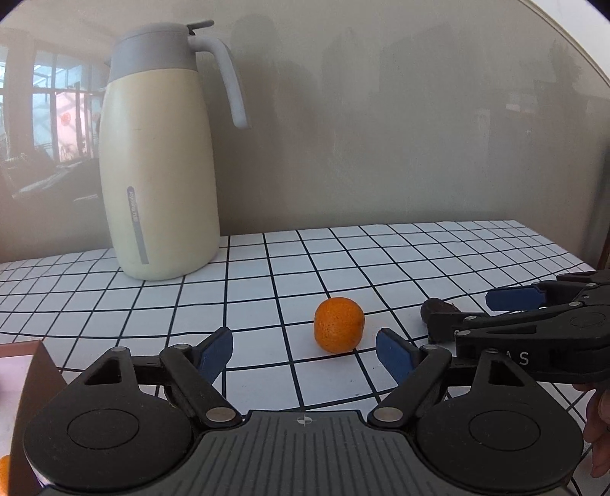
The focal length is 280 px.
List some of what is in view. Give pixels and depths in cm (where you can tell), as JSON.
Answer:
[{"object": "small orange", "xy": [338, 324], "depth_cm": 18.1}, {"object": "box", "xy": [34, 366]}]

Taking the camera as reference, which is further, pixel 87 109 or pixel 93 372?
pixel 87 109

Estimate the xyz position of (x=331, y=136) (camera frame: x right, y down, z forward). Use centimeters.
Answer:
(3.7, -18.2, 38.2)

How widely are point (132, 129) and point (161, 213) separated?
8.8cm

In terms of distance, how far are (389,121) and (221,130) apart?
0.812 ft

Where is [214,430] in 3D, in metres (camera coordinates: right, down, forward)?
(-0.021, 0.038, 0.055)

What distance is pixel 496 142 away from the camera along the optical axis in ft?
1.409

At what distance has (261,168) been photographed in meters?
0.384

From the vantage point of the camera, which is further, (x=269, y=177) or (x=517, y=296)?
(x=269, y=177)

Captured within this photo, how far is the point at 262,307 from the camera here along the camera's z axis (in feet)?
0.811

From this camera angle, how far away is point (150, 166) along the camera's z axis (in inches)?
8.91

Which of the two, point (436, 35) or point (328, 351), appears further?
point (436, 35)

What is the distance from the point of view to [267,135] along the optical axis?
36.4 cm

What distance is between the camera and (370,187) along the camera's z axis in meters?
0.427

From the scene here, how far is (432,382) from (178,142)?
271 mm

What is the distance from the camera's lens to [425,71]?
0.354 metres

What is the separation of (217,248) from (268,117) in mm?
192

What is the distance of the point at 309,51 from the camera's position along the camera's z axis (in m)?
0.319
